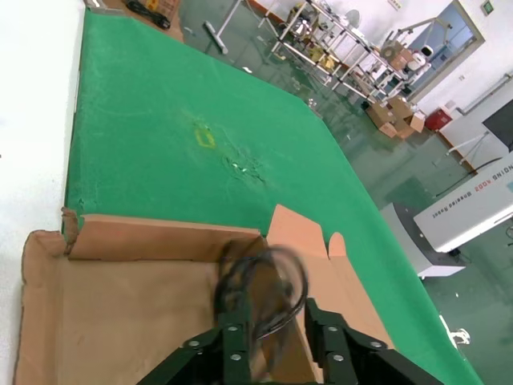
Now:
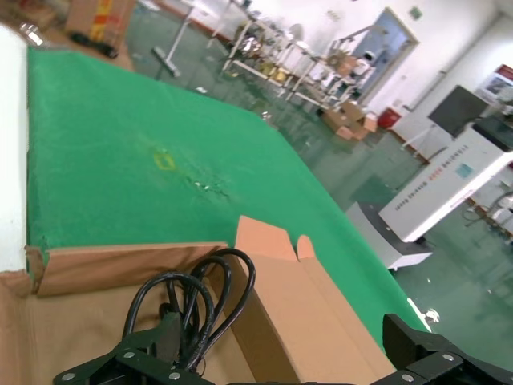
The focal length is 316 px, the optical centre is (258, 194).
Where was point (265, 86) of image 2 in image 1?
[312, 72]
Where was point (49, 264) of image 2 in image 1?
[83, 228]
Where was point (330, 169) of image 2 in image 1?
[368, 166]
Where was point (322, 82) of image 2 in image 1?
[372, 74]
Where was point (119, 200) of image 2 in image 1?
[156, 172]
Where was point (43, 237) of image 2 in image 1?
[80, 200]
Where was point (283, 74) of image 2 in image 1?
[332, 62]
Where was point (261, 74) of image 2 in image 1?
[310, 59]
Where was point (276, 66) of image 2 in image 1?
[327, 53]
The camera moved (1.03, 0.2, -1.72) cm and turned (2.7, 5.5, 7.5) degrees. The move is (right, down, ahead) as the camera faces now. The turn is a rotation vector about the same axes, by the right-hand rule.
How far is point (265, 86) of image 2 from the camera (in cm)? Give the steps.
Match in image 1: (312, 72)
Lens distortion: small
With the camera's turn undone = (312, 72) rotated by (-2.7, -5.5, -7.5) degrees = (266, 86)
Shift in x = 266 - 265 = 1 px, too small to triangulate
Depth by eye: about 463.9 cm
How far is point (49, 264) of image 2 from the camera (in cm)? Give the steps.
Match in image 1: (83, 228)
Lens distortion: small
With the camera's turn undone = (83, 228) rotated by (-2.7, -5.5, -7.5) degrees = (47, 272)
Shift in y = 272 - 264 = 8 px, too small to triangulate
Depth by eye: about 23.2 cm
